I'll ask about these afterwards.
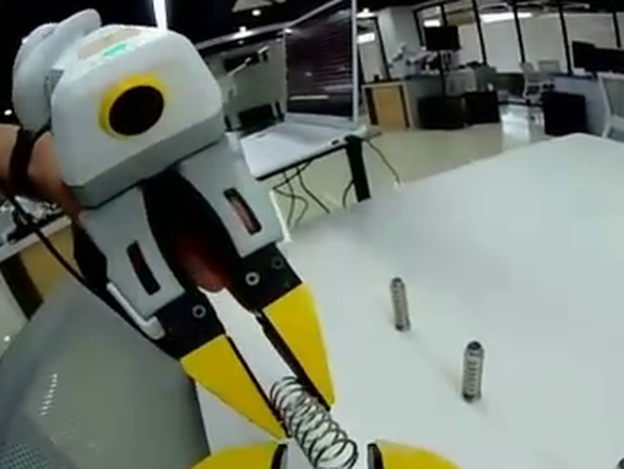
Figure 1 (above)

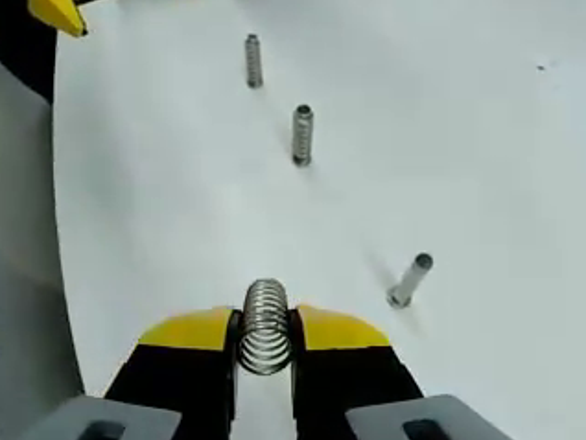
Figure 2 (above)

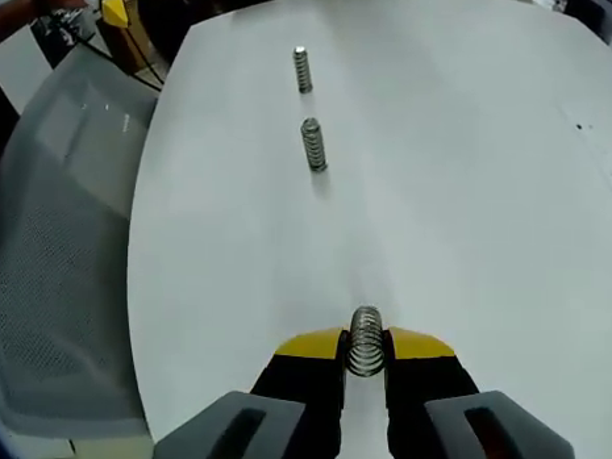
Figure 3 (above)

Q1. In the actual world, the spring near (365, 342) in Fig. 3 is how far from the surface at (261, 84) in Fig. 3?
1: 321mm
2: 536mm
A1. 1

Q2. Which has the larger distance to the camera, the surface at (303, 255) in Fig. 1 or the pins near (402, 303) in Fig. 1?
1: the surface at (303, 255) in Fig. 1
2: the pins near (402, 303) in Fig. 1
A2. 1

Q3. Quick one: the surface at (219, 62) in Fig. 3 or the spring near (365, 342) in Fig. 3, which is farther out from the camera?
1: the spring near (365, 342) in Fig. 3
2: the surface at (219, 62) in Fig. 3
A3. 2

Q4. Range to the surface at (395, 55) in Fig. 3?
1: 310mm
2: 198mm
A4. 1

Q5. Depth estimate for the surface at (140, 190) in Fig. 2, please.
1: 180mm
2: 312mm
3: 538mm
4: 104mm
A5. 2

